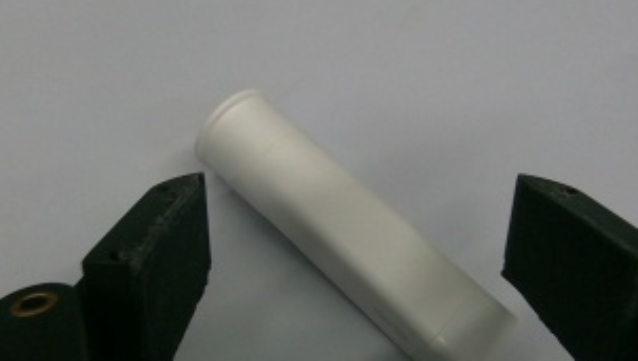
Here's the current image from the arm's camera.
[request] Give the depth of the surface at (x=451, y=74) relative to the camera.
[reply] Around 172 millimeters
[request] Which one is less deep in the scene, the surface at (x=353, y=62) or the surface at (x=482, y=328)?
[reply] The surface at (x=482, y=328)
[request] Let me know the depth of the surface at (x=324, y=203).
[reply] Around 119 millimeters
